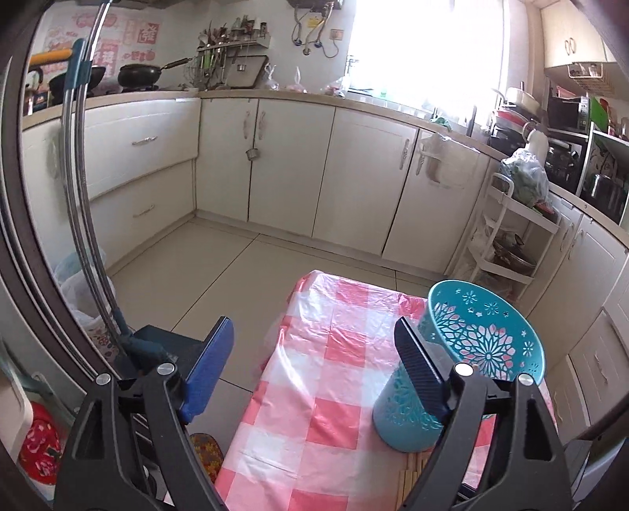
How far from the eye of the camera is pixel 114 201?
0.716m

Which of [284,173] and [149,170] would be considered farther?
[284,173]

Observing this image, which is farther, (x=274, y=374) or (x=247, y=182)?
(x=247, y=182)

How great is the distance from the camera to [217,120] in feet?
3.361

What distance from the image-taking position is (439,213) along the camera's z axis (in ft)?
3.320

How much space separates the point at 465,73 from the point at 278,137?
4.367ft

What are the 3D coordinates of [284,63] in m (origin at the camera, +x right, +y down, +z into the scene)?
(-0.193, -1.280, 1.235)

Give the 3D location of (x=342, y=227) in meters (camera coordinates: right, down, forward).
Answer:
(0.145, -0.136, 1.190)

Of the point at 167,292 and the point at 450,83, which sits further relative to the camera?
the point at 450,83

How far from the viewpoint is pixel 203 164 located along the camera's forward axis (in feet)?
3.843

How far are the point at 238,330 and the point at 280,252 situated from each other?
52.2cm

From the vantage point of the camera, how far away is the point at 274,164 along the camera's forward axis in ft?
3.600

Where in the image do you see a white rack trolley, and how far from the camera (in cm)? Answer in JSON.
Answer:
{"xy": [511, 244], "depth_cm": 84.0}

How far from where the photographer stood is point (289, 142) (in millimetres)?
1027

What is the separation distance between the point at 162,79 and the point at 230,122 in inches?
33.53

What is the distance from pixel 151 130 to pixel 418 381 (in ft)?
3.743

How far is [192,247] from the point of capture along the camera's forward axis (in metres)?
1.130

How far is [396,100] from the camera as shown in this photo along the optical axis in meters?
1.262
